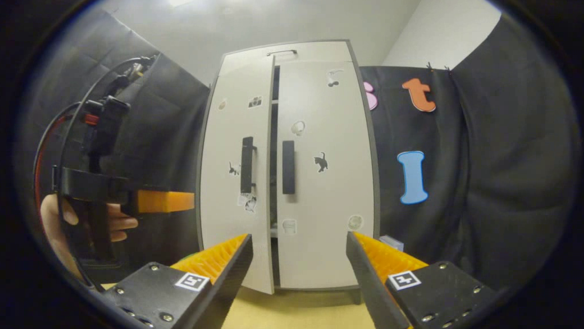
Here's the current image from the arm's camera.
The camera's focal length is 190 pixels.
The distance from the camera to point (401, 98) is 89.6 centimetres.
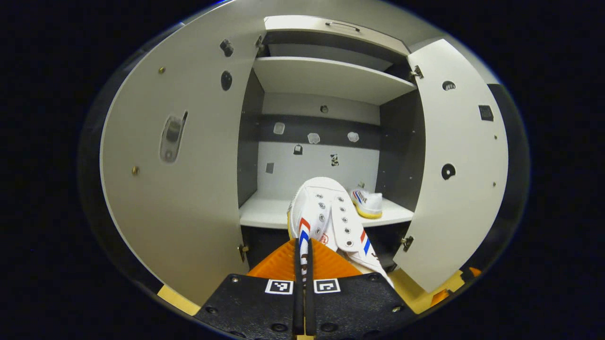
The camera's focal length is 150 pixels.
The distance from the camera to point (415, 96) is 28.7 centimetres.
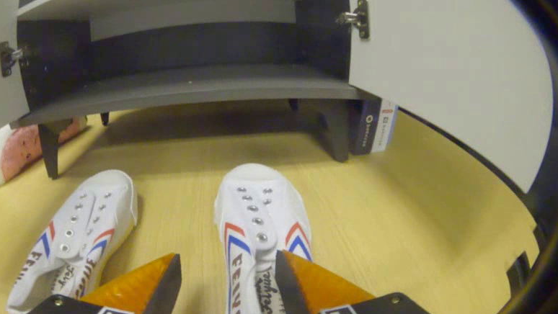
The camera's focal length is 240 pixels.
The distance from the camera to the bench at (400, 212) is 25.7 centimetres.
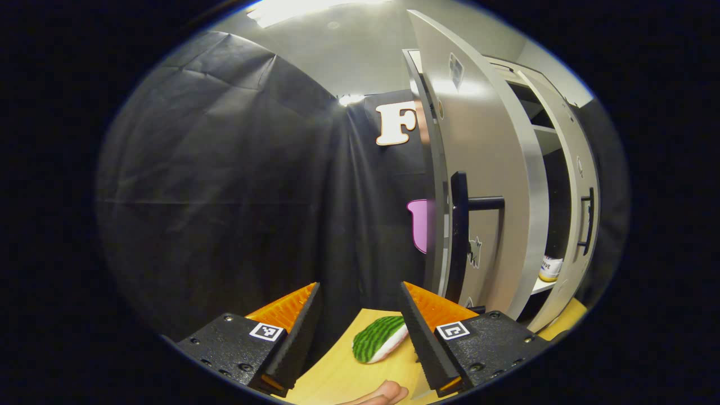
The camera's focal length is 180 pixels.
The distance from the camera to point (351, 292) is 71.9 centimetres.
